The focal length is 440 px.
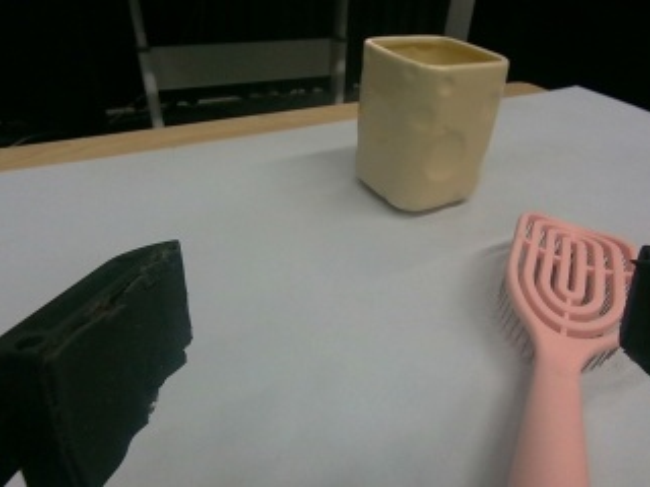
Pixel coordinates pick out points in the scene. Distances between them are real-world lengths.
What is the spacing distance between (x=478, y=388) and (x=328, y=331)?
0.08 m

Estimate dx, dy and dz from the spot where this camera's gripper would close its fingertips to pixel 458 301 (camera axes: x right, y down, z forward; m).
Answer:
(0.061, 0.027, 0.147)

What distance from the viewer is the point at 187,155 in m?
0.40

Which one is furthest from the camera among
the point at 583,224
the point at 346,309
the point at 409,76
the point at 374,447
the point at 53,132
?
the point at 53,132

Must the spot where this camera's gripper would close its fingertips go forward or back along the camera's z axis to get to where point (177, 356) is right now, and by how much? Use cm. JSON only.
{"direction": "back", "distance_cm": 2.6}

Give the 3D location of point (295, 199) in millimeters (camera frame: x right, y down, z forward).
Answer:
(-22, -34, 346)

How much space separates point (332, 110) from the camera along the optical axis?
56.0cm

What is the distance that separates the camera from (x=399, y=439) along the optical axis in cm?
18.9

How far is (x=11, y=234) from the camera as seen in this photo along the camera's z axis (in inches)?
11.76

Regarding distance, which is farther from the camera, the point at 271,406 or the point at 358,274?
the point at 358,274

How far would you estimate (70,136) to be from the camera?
5.434ft

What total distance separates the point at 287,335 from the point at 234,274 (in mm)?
60

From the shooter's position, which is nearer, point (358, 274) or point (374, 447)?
point (374, 447)

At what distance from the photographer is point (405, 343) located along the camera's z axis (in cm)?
23.2

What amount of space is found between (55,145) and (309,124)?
253 mm

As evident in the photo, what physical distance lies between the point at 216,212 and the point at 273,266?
0.254 feet

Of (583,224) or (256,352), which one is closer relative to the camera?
(256,352)

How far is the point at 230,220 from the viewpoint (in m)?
0.32

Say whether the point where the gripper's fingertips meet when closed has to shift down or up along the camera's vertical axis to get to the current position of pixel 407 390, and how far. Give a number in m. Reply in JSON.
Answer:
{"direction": "down", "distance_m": 0.063}

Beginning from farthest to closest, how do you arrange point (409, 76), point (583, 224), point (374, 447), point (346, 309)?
point (583, 224) > point (409, 76) > point (346, 309) > point (374, 447)

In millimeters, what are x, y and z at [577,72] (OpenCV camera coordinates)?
(587, -399, 971)

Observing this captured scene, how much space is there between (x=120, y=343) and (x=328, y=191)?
0.974 ft

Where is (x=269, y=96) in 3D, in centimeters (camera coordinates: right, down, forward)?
(-22.8, -61.4, 186.3)

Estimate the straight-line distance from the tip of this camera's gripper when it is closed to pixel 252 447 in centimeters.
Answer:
11.8

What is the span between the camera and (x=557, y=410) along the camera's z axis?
168 mm

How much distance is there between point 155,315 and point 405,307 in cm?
19.3

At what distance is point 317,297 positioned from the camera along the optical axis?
0.26 meters
